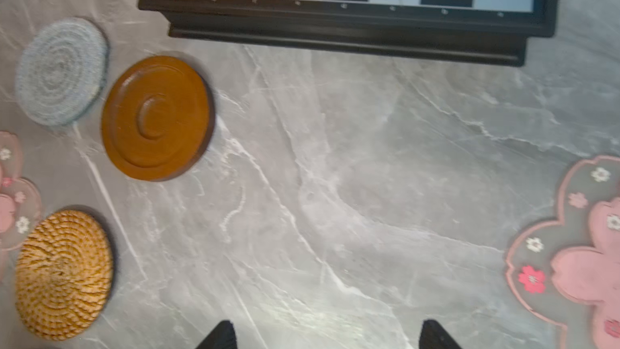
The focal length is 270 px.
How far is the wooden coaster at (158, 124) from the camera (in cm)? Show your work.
True span ≈ 11.3 cm
Edge pixels: (134, 65), (178, 175)
Apparent span = √((178 − 134)² + (175 − 65)²) = 118 px
Distance = focal length × true span / apparent span = 270 × 11.3 / 118 = 25.9 cm
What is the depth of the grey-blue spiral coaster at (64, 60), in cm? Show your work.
True span ≈ 11.0 cm
Edge pixels: (27, 116), (97, 27)
Apparent span = √((97 − 27)² + (116 − 27)²) = 113 px
Distance = focal length × true span / apparent span = 270 × 11.0 / 113 = 26.3 cm
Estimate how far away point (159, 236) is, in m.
0.243
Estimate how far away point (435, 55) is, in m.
0.220
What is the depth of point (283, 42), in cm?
24.2
